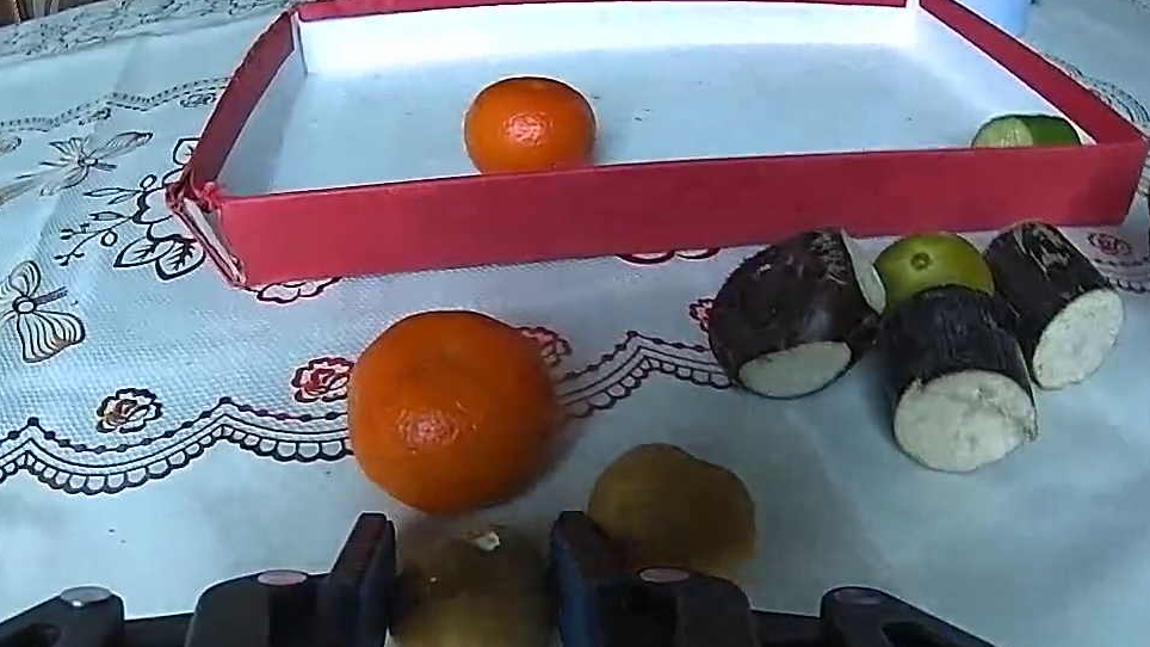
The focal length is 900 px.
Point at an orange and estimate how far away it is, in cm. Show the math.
Position in the image: (450, 396)
Opposite edges: (350, 435), (553, 384)
Apparent size = sqrt((553 - 350)^2 + (435 - 384)^2) = 209 px
Actual size ≈ 4.2 cm
Depth = focal length * actual size / apparent size = 900 * 4.2 / 209 = 18.1 cm
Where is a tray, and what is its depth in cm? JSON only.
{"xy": [761, 106], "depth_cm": 34.6}
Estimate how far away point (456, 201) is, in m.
0.24
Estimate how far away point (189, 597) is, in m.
0.17
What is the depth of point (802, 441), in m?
0.20
